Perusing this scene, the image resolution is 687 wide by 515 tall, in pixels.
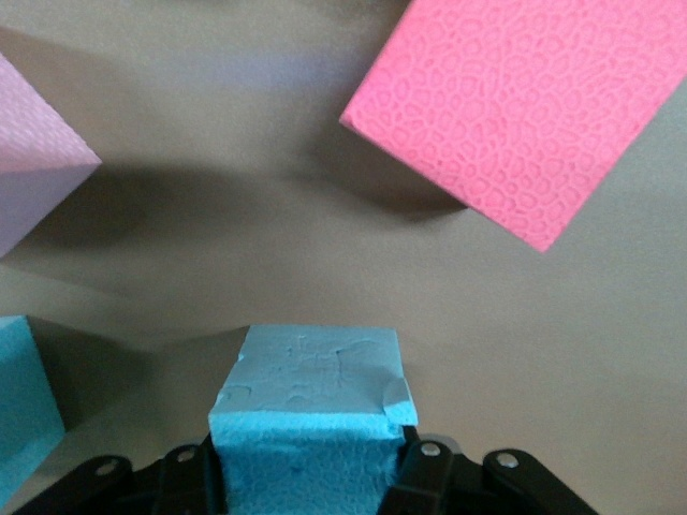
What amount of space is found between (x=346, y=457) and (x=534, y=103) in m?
0.103

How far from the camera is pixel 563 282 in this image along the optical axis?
0.167 m

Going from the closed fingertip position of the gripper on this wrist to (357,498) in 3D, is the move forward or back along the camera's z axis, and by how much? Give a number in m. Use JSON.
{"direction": "back", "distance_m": 0.043}

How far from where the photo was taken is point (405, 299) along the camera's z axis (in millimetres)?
168

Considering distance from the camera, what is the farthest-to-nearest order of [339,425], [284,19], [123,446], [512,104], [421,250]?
[123,446], [421,250], [284,19], [339,425], [512,104]

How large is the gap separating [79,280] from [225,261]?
0.059m

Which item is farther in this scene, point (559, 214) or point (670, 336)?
point (670, 336)

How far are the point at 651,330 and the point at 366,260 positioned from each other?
0.412 ft

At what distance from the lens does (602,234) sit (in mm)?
161

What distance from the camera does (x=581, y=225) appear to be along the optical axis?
0.526ft

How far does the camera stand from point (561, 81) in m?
0.090

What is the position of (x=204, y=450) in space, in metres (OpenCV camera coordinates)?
(-0.040, 0.054, 0.116)

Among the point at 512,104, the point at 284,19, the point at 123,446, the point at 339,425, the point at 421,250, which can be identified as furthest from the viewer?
the point at 123,446

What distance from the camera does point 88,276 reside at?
0.162 metres

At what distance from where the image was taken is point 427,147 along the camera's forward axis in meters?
0.093

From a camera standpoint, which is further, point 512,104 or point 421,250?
point 421,250

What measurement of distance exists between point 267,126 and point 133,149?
5.0 cm

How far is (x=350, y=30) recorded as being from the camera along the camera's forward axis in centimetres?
13.9

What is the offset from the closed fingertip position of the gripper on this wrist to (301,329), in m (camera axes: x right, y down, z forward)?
(-0.007, -0.031, 0.004)

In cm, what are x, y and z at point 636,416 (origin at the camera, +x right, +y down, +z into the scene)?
(13.2, 7.2, 18.7)

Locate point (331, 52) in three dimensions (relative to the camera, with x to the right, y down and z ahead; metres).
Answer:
(-0.005, -0.070, 0.140)

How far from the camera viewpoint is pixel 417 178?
0.153 m

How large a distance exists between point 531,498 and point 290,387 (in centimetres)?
6.9

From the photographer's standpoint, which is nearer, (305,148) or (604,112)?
(604,112)

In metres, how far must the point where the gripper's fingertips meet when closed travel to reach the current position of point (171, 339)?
0.067

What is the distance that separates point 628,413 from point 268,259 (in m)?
0.175

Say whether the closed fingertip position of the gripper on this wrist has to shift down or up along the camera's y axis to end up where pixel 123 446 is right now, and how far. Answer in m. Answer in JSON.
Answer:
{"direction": "down", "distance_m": 0.024}
